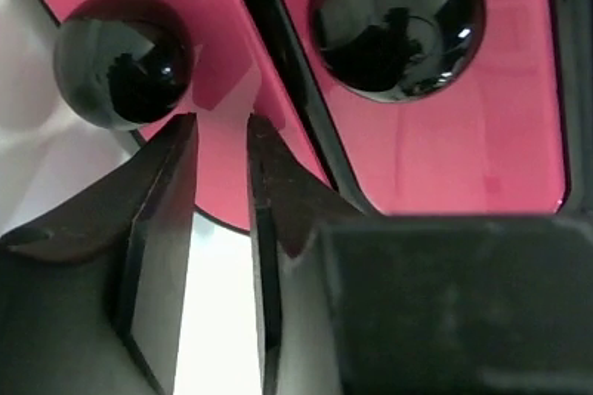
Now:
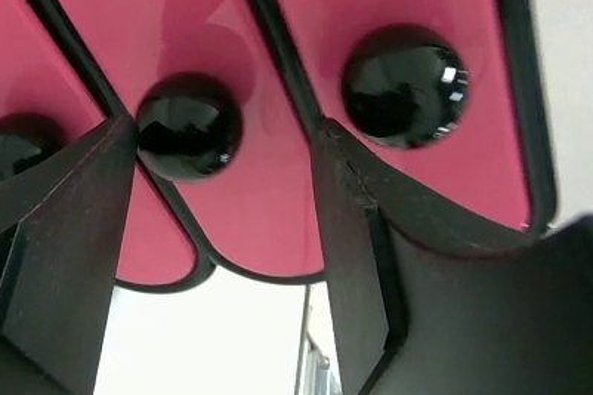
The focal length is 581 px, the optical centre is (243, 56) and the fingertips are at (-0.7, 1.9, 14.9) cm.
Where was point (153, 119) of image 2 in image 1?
[343, 2]
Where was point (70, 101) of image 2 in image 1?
out of view
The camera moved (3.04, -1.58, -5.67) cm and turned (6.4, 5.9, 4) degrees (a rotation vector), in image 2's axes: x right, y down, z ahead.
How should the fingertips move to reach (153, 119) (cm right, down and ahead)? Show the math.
In image 1: (343, 2)
Lens distortion: small
Corrected for the turn = (343, 2) rotated by (-6.4, -5.9, -4) degrees = (280, 63)
Parallax in x = 280 - 153 = 127 px
Pixels from centre = 280 - 243 = 37 px
Depth = (focal length * move right - pixels from centre * move ahead) / parallax = (581 * 3.04 - 37 * (-5.67)) / 127 = (1766.24 - (-209.79)) / 127 = 1976.03 / 127 = 15.6 cm
Right of the camera = (x - centre x) * depth / focal length = (153 - 243) * 15.6 / 581 = -2.4 cm
Down from the camera = (y - centre y) * depth / focal length = (119 - 56) * 15.6 / 581 = 1.7 cm
Offset = (right, down, depth) - fingertips = (-2.4, 1.7, 15.6) - (-0.7, 1.9, 14.9) = (-1.7, -0.2, 0.7) cm
Would closing now pinch that exact spot? maybe
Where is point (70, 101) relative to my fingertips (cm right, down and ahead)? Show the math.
In image 1: out of view, so can't triangulate
Estimated depth ≈ 17.9 cm
Right of the camera = (x - centre x) * depth / focal length = (70 - 243) * 17.9 / 581 = -5.3 cm
Down from the camera = (y - centre y) * depth / focal length = (101 - 56) * 17.9 / 581 = 1.4 cm
Offset = (right, down, depth) - fingertips = (-5.3, 1.4, 17.9) - (-0.7, 1.9, 14.9) = (-4.6, -0.5, 3.0) cm
Would closing now pinch that exact spot? no
